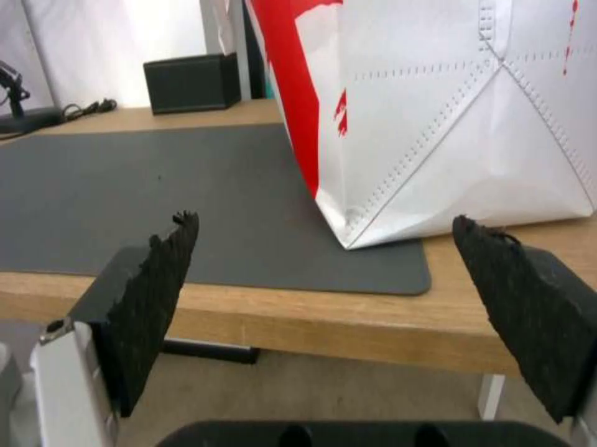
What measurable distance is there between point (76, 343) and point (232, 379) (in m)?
1.214

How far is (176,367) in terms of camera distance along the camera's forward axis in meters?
1.250

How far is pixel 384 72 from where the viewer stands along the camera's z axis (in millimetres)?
203

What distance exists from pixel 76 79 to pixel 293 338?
3.576ft

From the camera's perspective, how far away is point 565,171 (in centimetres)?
22.3

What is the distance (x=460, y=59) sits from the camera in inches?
7.82

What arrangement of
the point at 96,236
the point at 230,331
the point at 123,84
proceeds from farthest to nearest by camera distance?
the point at 123,84 → the point at 96,236 → the point at 230,331

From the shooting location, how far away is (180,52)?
2.777 feet

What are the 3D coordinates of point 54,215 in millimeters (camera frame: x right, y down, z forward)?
(-279, -7, 342)

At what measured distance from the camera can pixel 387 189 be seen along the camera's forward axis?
230 mm

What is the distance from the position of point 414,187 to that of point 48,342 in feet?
0.722

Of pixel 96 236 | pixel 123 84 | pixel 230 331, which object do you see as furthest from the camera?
pixel 123 84

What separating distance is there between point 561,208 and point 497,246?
19.0cm

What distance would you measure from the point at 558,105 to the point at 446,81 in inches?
3.14

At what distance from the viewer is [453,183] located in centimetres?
22.7

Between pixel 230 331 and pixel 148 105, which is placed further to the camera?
pixel 148 105

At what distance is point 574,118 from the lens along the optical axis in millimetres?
209

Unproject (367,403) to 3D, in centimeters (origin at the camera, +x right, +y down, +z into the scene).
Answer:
(24.7, 48.4, 108.1)

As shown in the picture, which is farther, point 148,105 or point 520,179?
point 148,105

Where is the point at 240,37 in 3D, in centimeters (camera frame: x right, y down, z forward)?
(-19.0, -46.0, 98.9)

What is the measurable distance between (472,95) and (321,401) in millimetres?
1047

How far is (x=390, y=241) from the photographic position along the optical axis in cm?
22.8

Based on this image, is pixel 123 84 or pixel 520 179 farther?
pixel 123 84
